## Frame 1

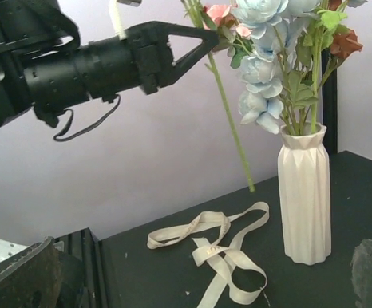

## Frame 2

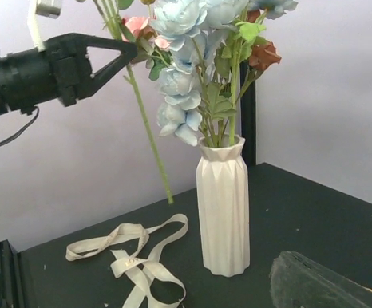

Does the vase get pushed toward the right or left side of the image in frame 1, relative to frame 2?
right

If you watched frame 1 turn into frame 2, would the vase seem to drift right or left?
left

